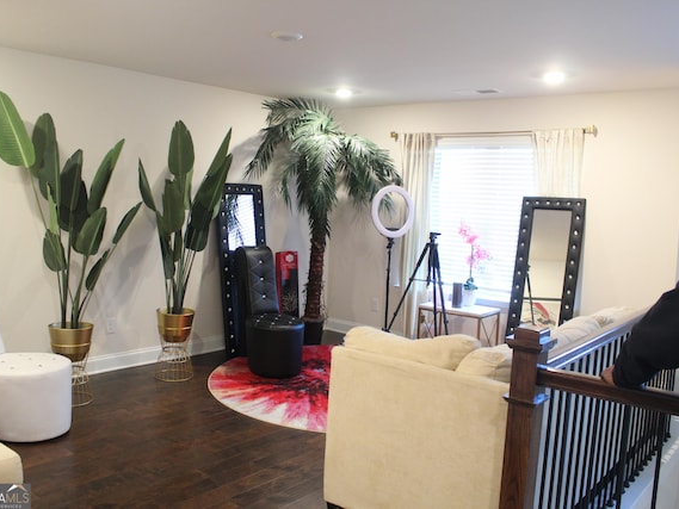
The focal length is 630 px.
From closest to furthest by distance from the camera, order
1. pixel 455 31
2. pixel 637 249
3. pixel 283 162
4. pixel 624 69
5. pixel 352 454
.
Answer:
pixel 352 454 < pixel 455 31 < pixel 624 69 < pixel 637 249 < pixel 283 162

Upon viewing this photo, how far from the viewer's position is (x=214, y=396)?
183 inches

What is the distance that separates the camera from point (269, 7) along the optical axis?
319 cm

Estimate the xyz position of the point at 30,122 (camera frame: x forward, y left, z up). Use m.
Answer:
(4.56, 2.23, 0.96)

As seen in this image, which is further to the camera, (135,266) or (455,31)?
(135,266)

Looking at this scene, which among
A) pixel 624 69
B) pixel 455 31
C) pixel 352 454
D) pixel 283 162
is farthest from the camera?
pixel 283 162

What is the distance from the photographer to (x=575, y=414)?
261 cm

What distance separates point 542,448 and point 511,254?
11.2ft

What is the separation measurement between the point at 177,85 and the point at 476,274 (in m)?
3.20

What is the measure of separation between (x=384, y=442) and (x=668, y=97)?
3686 mm

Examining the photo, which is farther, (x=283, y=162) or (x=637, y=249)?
(x=283, y=162)

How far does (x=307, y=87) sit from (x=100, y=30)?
6.92 feet

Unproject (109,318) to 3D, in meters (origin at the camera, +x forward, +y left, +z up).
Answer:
(5.12, 1.87, -0.52)

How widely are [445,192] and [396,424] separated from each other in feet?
12.2

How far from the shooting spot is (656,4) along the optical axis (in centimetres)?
287

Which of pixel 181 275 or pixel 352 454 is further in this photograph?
pixel 181 275

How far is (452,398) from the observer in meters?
2.61

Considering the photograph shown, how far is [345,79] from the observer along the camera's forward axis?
507cm

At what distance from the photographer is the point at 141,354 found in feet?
17.6

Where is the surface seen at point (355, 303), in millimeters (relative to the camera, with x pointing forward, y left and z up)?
(6868, -168, -531)

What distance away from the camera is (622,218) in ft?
16.7

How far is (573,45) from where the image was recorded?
12.0 ft

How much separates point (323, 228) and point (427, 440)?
363 centimetres
